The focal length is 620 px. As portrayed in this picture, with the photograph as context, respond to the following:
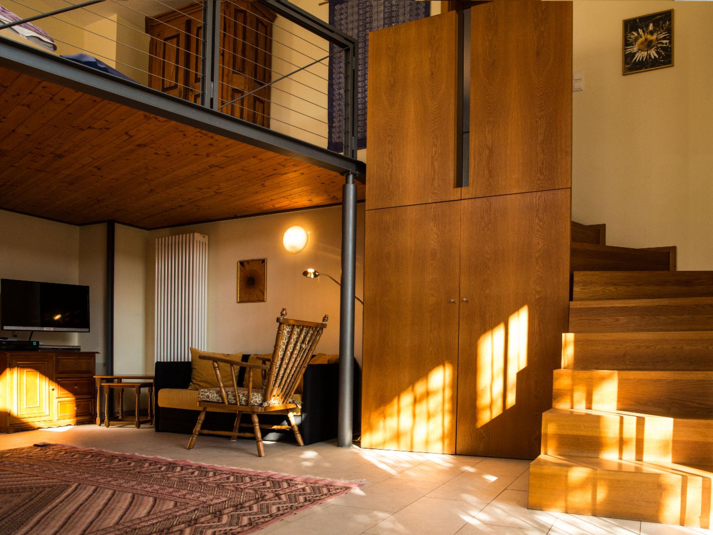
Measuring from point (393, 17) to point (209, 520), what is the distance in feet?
16.6

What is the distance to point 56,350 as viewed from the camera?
244 inches

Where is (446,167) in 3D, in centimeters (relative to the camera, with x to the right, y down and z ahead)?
(67, -74, 462)

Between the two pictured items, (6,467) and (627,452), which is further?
(6,467)

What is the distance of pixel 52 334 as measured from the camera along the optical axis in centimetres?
694

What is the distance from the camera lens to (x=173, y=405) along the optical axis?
17.9 feet

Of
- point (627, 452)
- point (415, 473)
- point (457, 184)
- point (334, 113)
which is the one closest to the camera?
point (627, 452)

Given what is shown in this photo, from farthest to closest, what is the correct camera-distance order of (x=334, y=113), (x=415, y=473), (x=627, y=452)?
(x=334, y=113), (x=415, y=473), (x=627, y=452)

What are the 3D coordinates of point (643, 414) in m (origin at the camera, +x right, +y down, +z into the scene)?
(1.46, 0.75, 3.17)

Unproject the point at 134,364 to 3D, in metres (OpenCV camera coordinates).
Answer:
(-2.60, 1.13, 7.28)

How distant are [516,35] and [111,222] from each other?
4.84 m

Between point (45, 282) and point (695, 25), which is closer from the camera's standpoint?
point (695, 25)

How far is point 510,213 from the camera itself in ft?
14.4

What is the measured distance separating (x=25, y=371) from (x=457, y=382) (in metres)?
4.12

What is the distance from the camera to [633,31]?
538cm

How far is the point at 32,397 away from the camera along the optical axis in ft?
19.4

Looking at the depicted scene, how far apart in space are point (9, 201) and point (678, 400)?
19.7 ft

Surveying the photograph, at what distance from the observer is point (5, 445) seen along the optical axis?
4898 millimetres

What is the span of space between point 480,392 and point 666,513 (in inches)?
68.1

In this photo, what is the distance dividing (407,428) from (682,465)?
2042 mm

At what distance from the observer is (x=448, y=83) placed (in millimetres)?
4641

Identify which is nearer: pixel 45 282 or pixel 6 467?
pixel 6 467

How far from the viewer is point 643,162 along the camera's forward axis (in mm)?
5230
